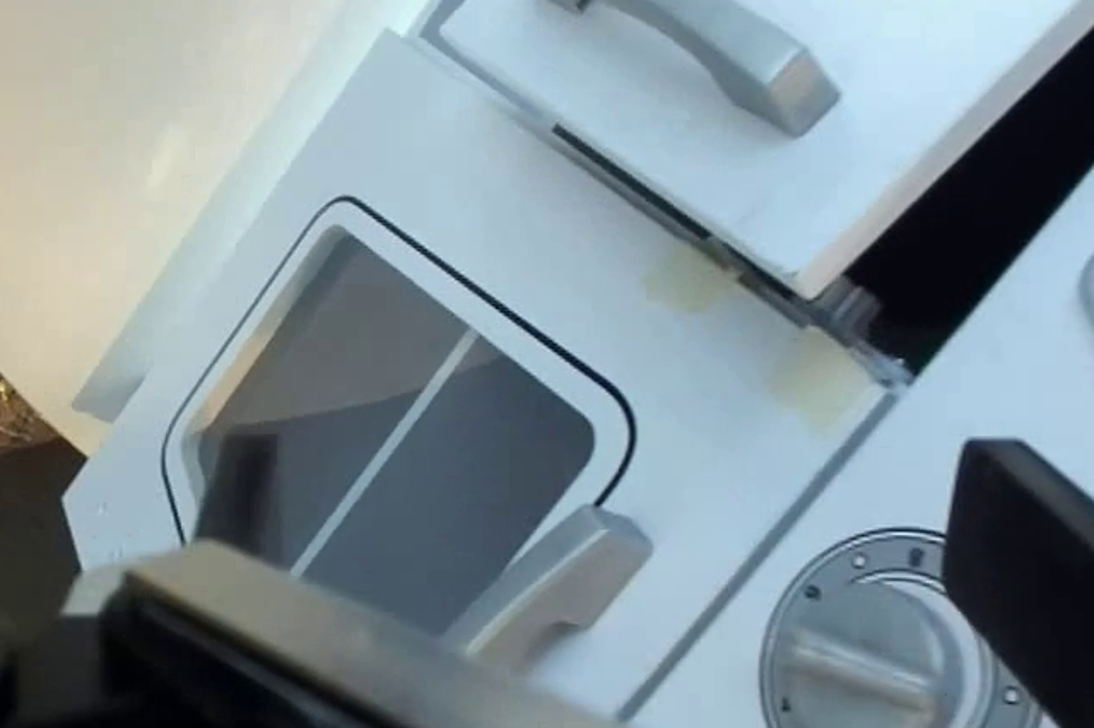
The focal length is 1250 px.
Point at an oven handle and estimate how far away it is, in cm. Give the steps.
Location: (551, 590)
Edge pixels: (518, 561), (585, 626)
Span in pixels = sqrt((585 - 518)^2 + (626 - 561)^2) = 93 px
Physical span ≈ 2.4 cm
Depth = focal length * physical span / span in pixels = 1250 * 2.4 / 93 = 32.3 cm
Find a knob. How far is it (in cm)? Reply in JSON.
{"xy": [867, 665], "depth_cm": 25.2}
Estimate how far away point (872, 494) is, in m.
0.28
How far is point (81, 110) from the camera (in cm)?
54.4
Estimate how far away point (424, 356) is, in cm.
43.8
